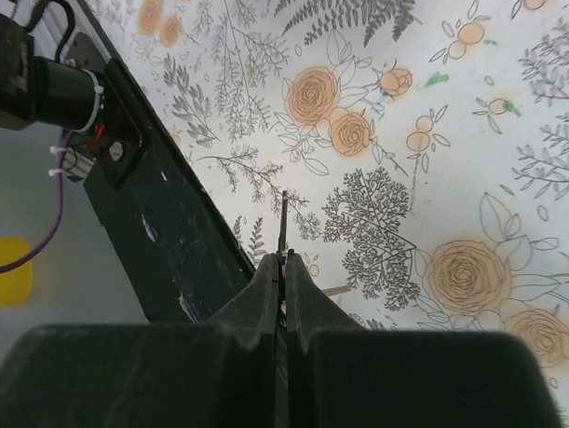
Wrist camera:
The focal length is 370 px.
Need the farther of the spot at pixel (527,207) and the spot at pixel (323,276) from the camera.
the spot at pixel (323,276)
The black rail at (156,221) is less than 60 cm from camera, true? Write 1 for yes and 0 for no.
1
